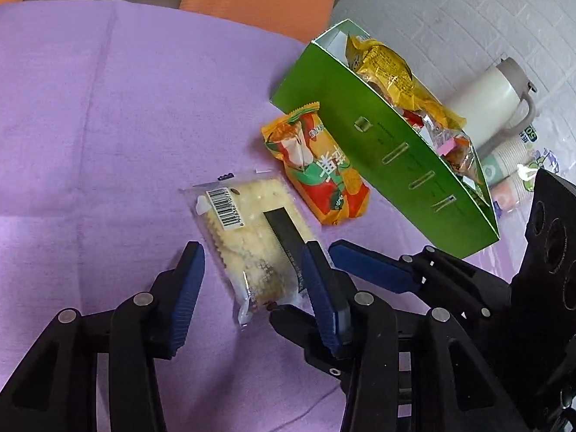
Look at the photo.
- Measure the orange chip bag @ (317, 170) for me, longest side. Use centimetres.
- Around 8.7 centimetres, longest side.
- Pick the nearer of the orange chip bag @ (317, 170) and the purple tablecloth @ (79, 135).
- The nearer one is the purple tablecloth.
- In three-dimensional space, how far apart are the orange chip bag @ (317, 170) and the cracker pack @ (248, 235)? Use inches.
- Just about 2.7 inches.
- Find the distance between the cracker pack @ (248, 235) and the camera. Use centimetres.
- About 13.4 centimetres.
